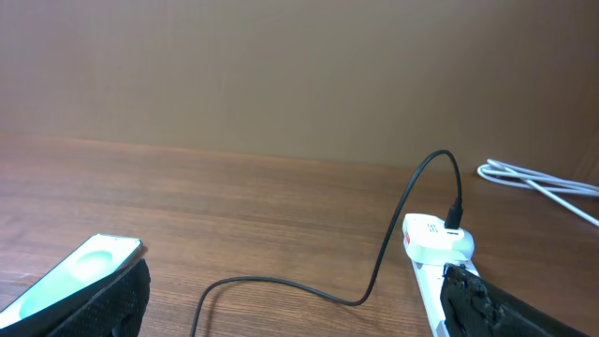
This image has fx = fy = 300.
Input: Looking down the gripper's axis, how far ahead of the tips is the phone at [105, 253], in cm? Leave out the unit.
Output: 20.5
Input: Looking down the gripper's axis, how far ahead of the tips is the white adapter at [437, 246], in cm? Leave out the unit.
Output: 19.2
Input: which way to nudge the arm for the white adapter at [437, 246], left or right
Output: right
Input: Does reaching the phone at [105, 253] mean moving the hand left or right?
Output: left
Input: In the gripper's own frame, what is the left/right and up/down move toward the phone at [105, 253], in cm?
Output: left by 22.5, down by 16.6
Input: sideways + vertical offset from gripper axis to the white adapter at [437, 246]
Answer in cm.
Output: right by 15.2, down by 14.3
